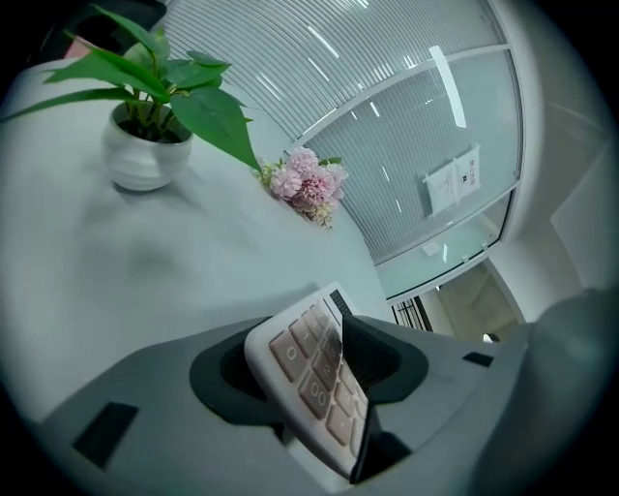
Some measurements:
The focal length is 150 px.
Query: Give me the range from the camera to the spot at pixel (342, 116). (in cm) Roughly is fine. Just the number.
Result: 52
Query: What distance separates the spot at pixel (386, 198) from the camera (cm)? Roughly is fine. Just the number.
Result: 81
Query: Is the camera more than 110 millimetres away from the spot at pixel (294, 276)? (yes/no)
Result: yes
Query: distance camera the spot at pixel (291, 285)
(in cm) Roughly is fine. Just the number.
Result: 15
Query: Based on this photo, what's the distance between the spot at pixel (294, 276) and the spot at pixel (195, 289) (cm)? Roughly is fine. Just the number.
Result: 10
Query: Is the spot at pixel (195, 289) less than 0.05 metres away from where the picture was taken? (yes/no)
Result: no
